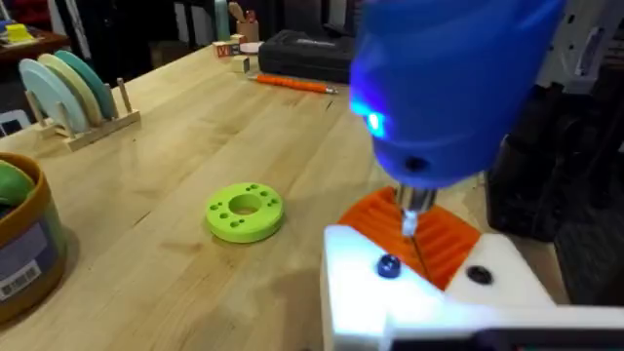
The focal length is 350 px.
**Please compute the straight-line distance between the spot at pixel (264, 242) and the spot at pixel (350, 123). In cm, please.**
31.5 centimetres.

**Depth to the spot at pixel (350, 123), please. In cm, please.**
62.3 centimetres.

**Estimate, in the real 3D scene, the distance from the spot at pixel (437, 142) to the spot at pixel (439, 32). In cm, please.**
2.5 centimetres.

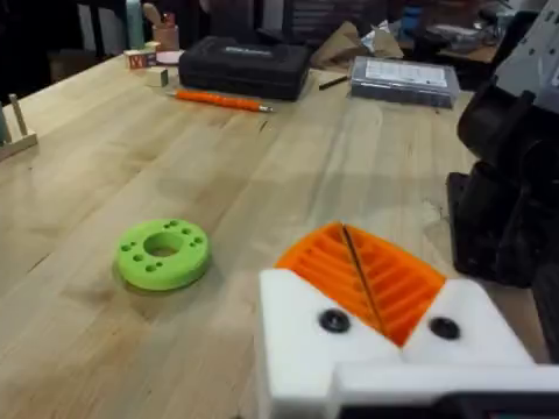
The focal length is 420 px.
**Please compute the straight-line distance between the spot at pixel (355, 298) and the spot at pixel (297, 360). In cm, please.**
3.8 centimetres.

**Depth to the spot at pixel (282, 103), please. In cm, please.**
77.3 centimetres.

**Estimate, in the real 3D scene, the distance from the spot at pixel (199, 211) to the spot at pixel (282, 103). In cm, please.**
36.8 centimetres.

